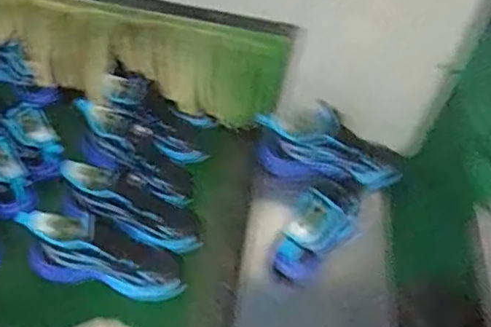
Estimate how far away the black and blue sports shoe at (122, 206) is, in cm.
95.0
